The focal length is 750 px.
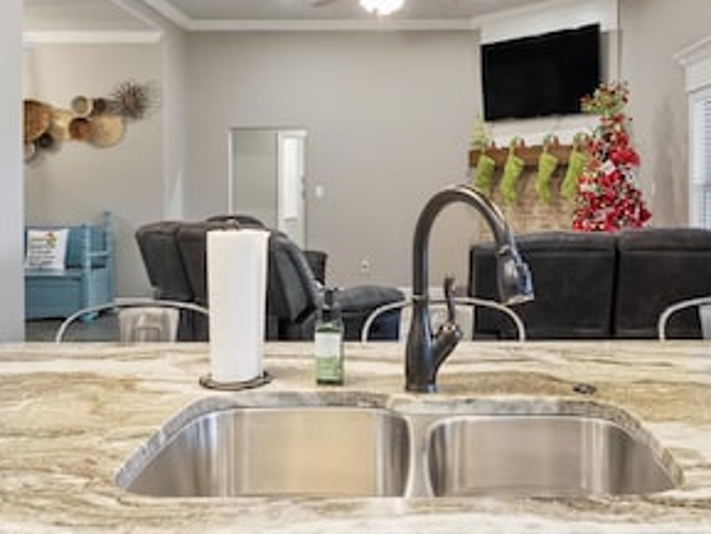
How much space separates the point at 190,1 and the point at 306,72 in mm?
1432

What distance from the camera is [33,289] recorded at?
700 cm

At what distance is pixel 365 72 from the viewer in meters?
7.77

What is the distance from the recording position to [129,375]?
1534mm

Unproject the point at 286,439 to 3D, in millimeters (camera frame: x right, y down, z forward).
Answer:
(-117, 301, 1390)

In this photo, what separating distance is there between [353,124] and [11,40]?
3.94 meters

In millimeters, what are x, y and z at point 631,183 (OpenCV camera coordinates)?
(2301, -699, 6024)

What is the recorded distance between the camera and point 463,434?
1337mm

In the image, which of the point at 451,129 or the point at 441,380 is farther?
the point at 451,129

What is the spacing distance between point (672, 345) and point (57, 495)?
4.36 ft

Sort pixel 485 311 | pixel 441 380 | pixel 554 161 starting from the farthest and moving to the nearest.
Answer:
1. pixel 554 161
2. pixel 485 311
3. pixel 441 380

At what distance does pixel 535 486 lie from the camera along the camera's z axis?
1.33 metres

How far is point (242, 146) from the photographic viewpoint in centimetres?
798

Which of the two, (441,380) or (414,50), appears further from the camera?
(414,50)

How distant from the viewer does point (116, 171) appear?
7.28 metres

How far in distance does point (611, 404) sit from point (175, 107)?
6.89 metres

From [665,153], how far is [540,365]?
4.69m

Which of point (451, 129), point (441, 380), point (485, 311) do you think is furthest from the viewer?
point (451, 129)

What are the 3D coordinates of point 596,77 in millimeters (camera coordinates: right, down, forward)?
(2141, -1677, 6337)

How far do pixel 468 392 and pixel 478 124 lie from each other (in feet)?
21.2

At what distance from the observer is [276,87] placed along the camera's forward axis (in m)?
7.84

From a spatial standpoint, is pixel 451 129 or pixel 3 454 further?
pixel 451 129

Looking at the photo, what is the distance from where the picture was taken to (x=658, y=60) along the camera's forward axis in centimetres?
554
